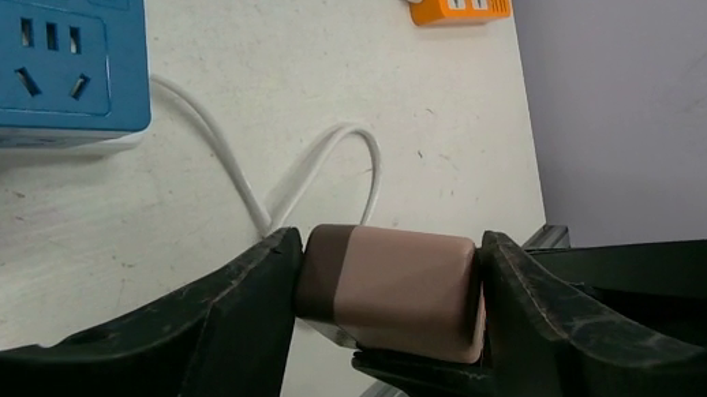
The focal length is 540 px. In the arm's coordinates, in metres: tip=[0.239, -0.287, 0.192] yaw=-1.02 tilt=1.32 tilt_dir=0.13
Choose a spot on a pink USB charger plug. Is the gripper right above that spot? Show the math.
Pink USB charger plug: pixel (392, 284)
Going straight down, the gripper lands at: (77, 260)
Offset right in the image ≈ -0.012 m (measured parallel to the ground, though from here the point appears right of the landing spot)
Offset up in the image ≈ -0.012 m
Image right, in the arm's axes = (cos(yaw), sin(yaw)) = (cos(-1.02), sin(-1.02)) = (0.523, -0.852)
Image up, in the arm's axes = (-sin(yaw), cos(yaw)) = (0.852, 0.523)
Move = offset right × image right + offset up × image up = -0.012 × (0.523, -0.852) + (-0.012) × (0.852, 0.523) = (-0.017, 0.004) m
New position = tip + move = (0.239, -0.287) + (-0.017, 0.004) = (0.222, -0.283) m
Distance to move = √((-0.017)² + 0.004²) = 0.017 m
Lined up (within 0.02 m)? 0.017 < 0.02, so yes
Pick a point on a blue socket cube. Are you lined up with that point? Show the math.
Blue socket cube: pixel (60, 34)
Going straight down, the gripper lands at: (77, 260)
Offset right in the image ≈ -0.056 m
Offset up in the image ≈ 0.061 m
Image right, in the arm's axes = (cos(yaw), sin(yaw)) = (cos(-1.02), sin(-1.02)) = (0.523, -0.852)
Image up, in the arm's axes = (-sin(yaw), cos(yaw)) = (0.852, 0.523)
Move = offset right × image right + offset up × image up = -0.056 × (0.523, -0.852) + 0.061 × (0.852, 0.523) = (0.023, 0.080) m
New position = tip + move = (0.239, -0.287) + (0.023, 0.080) = (0.262, -0.207) m
Distance to move = √(0.023² + 0.080²) = 0.083 m
Lined up (within 0.02 m)? 0.083 ≥ 0.02, so no
